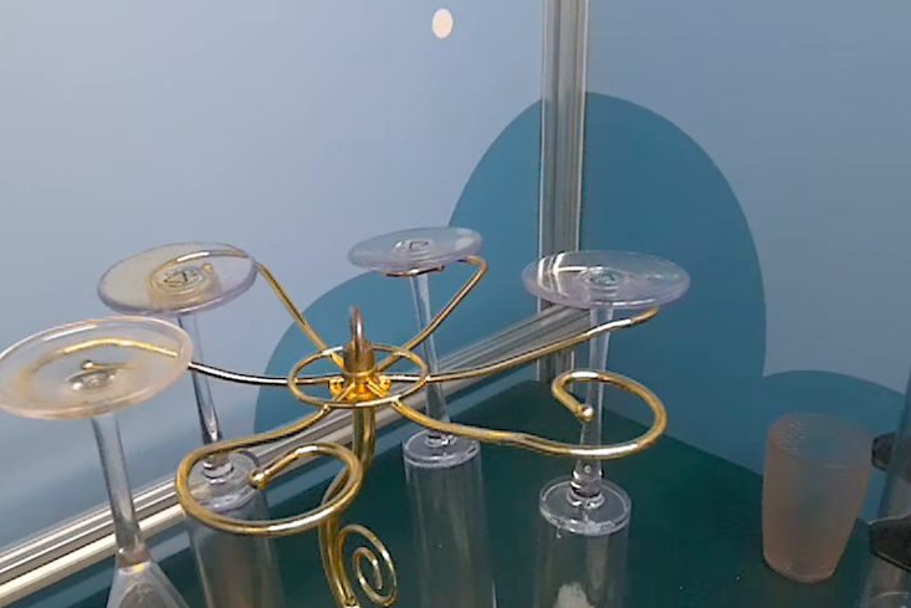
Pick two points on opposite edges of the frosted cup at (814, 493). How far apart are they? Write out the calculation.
True span ≈ 13.1 cm
Edges: (806, 581), (823, 415)
Apparent span = √((823 − 806)² + (581 − 415)²) = 167 px
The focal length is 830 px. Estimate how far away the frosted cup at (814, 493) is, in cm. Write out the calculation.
Distance = focal length × true span / apparent span = 830 × 13.1 / 167 = 65.1 cm
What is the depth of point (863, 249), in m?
0.756
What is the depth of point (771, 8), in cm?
75.2
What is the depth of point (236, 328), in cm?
75.4
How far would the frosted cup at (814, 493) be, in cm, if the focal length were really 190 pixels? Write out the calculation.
Distance = focal length × true span / apparent span = 190 × 13.1 / 167 = 14.9 cm
